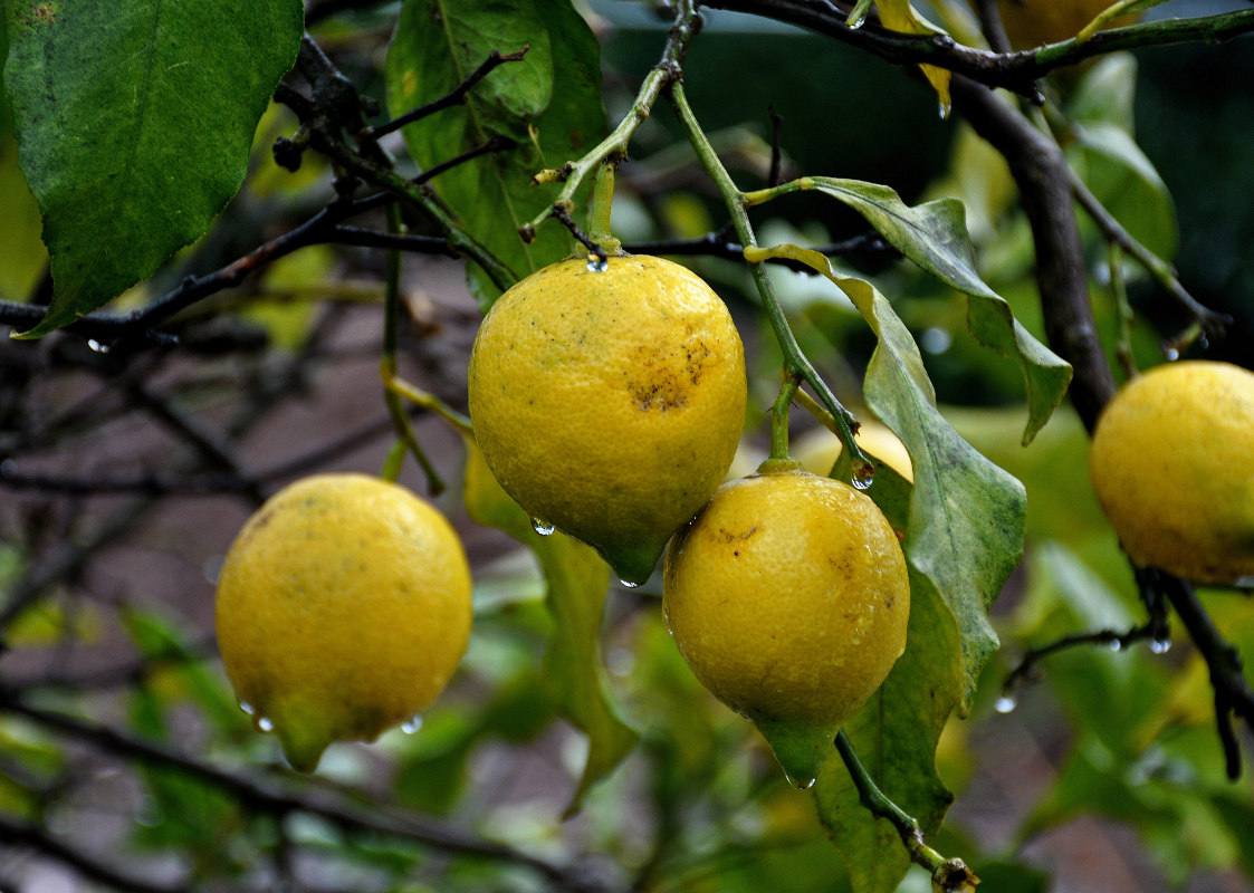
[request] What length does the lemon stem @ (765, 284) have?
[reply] 10.9 centimeters
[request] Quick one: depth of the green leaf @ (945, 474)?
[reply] 37.6 centimeters
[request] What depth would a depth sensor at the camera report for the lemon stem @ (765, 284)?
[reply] 39.5 centimeters
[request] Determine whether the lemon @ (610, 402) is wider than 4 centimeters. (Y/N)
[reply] Y
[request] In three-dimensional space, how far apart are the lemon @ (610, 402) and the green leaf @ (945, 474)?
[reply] 8.3 centimeters
